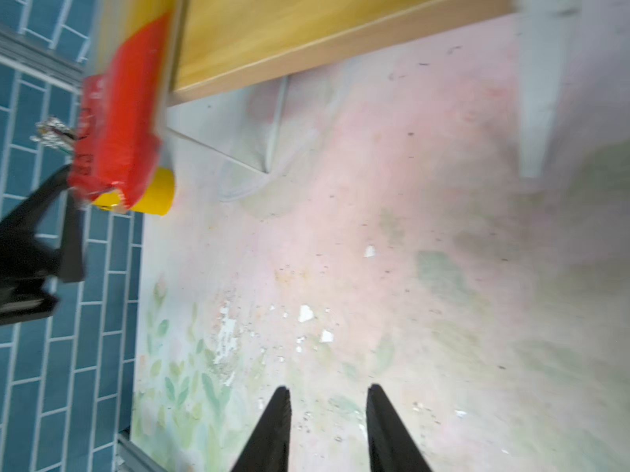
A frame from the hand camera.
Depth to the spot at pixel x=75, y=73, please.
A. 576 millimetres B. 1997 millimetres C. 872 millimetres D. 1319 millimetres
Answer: A. 576 millimetres
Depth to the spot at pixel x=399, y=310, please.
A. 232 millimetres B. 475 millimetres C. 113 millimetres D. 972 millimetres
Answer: A. 232 millimetres
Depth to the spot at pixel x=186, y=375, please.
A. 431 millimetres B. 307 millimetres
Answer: A. 431 millimetres
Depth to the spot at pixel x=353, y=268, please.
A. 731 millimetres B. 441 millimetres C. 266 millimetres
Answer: C. 266 millimetres
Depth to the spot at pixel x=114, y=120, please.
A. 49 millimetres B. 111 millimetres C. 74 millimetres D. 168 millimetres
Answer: D. 168 millimetres
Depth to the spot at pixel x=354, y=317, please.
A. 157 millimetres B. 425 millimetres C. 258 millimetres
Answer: C. 258 millimetres
